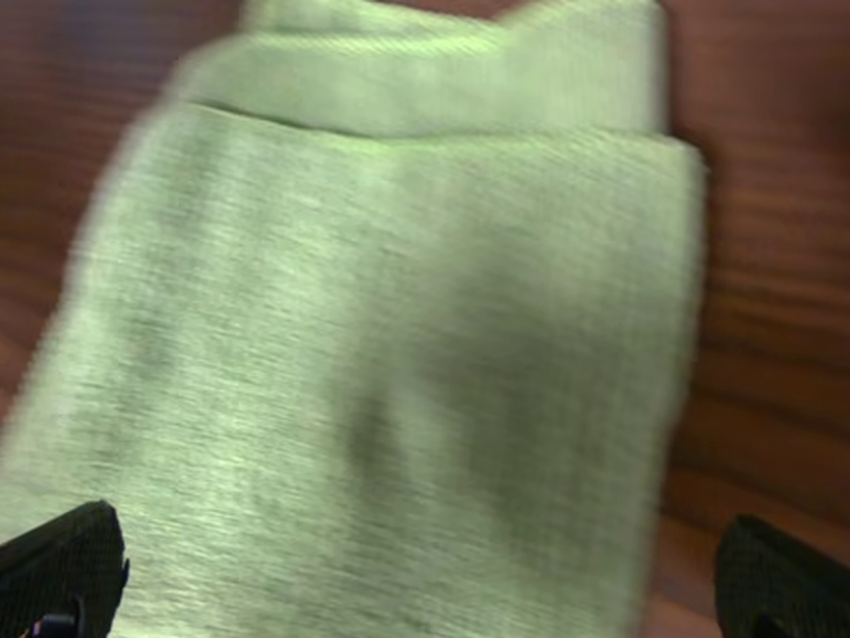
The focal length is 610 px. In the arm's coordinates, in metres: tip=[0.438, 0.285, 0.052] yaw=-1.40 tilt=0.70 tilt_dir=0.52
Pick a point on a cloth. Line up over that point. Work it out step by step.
Cloth: pixel (354, 386)
Going straight down, the gripper lands at: (480, 528)
Error right in the picture: about -0.033 m
Error up in the picture: about 0.036 m
Picture right, in the arm's axes = (cos(yaw), sin(yaw)) = (cos(-1.40), sin(-1.40)) = (0.170, -0.985)
Picture up, in the arm's axes = (-sin(yaw), cos(yaw)) = (0.985, 0.170)
Move = error right * picture right + error up * picture up = -0.033 * (0.170, -0.985) + 0.036 * (0.985, 0.170) = (0.030, 0.039) m
Target = tip + move = (0.438, 0.285) + (0.030, 0.039) = (0.468, 0.324) m
Length of the move = sqrt(0.030^2 + 0.039^2) = 0.049 m
Already lined up (within 0.02 m)? 0.049 >= 0.02, so no
